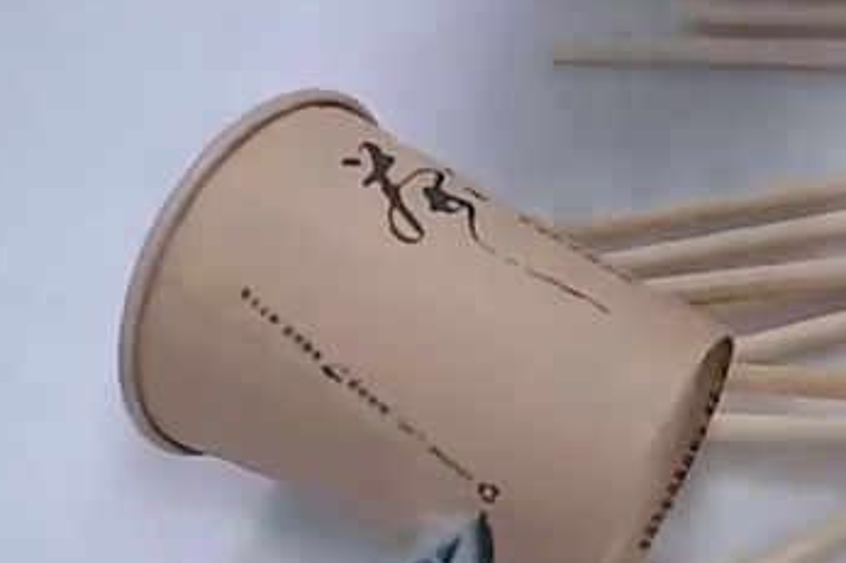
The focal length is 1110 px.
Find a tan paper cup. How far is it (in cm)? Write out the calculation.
Pixel: (354, 330)
Opposite edges: (343, 502), (495, 199)
Size in the image = sqrt((495 - 343)^2 + (502 - 199)^2) = 339 px
True size ≈ 4.9 cm
Distance from the camera = focal length * true size / size in the image = 1110 * 4.9 / 339 = 16.0 cm
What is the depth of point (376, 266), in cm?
15.3
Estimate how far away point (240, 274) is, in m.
0.15
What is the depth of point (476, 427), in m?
0.15
